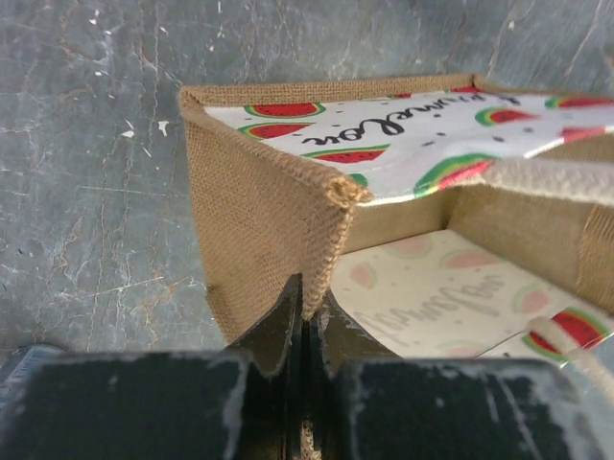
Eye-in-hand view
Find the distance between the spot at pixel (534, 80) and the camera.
12 inches
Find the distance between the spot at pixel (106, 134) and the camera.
10 inches
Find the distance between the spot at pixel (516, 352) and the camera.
9 inches
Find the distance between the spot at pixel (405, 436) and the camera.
1 inch
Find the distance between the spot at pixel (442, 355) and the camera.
9 inches
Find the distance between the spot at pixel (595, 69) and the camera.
12 inches
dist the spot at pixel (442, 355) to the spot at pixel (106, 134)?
11 inches
